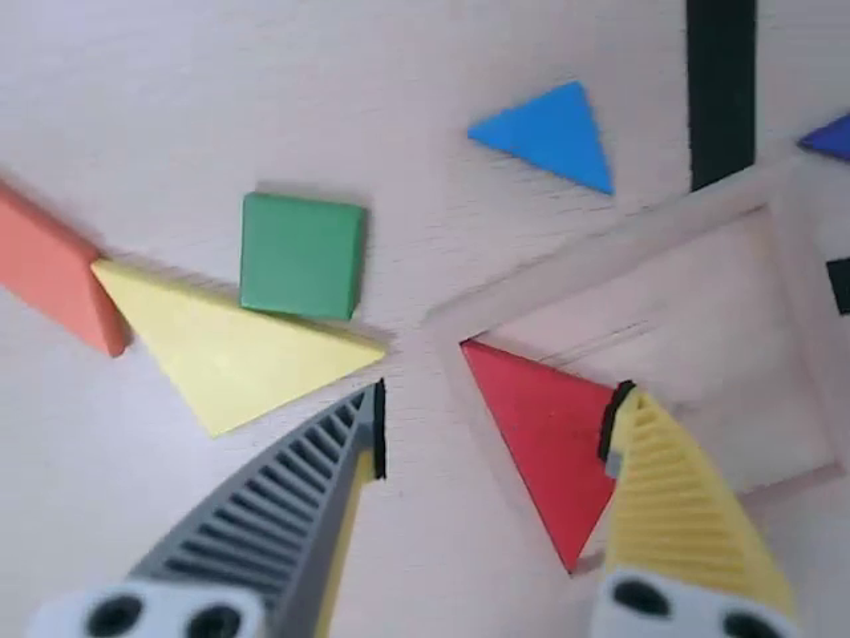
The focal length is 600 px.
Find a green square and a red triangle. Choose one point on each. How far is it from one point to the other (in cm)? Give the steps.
Green square: pixel (302, 245), depth ≈ 17.7 cm
Red triangle: pixel (547, 411), depth ≈ 19.9 cm
Gap across the image ≈ 9.3 cm
Depth gap = 19.9 − 17.7 = 2.2 cm
Distance = √(gap across the image² + depth gap²) = √(9.3² + 2.2²) = 9.6 cm
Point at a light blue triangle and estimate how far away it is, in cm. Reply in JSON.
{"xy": [550, 132], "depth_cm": 16.6}
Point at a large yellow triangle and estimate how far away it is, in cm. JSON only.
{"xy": [237, 362], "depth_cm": 19.8}
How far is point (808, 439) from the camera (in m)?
0.203
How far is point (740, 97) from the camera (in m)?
0.166
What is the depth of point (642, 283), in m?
0.185
